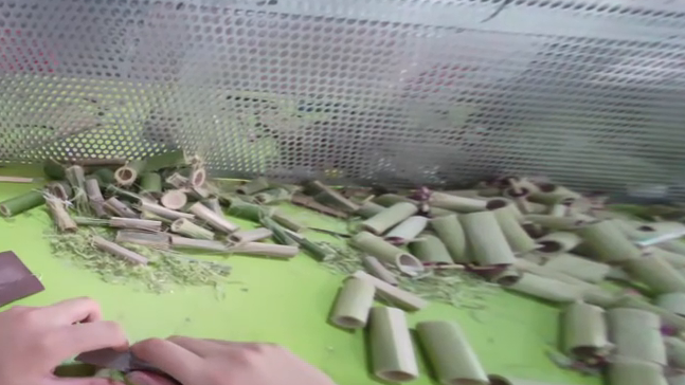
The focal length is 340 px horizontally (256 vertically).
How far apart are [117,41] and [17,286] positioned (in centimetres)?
41.9

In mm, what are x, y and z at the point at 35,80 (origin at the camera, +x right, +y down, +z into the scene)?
(-347, -235, 391)

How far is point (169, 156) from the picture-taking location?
1.495 feet

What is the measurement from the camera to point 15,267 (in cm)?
22.3

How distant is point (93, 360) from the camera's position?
0.178 meters

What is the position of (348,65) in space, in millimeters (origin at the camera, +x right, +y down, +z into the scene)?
(2, -211, 597)

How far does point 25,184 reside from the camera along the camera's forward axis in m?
0.344

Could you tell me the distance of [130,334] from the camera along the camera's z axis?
0.237 meters

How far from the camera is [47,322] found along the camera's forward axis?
5.90 inches

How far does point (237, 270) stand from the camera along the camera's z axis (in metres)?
0.379

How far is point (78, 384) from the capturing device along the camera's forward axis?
156 millimetres

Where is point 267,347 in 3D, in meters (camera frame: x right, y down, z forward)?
(-0.027, 0.127, 0.232)

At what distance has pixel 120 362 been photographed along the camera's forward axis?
0.611ft

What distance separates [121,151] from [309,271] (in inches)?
13.20
